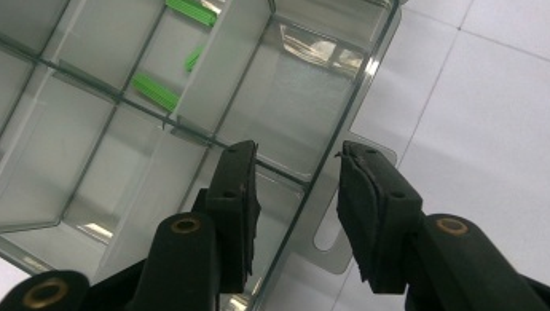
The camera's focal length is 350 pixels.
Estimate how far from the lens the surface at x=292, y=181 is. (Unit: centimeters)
13.6 cm or so.

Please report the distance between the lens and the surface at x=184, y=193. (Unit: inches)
5.8 in.

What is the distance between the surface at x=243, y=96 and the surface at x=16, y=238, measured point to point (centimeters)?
10.3 cm or so.

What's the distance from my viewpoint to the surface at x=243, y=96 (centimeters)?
It's roughly 14.9 cm from the lens.

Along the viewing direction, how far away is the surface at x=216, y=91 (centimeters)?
It's roughly 13.1 cm from the lens.

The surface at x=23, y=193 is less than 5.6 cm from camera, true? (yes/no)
No.

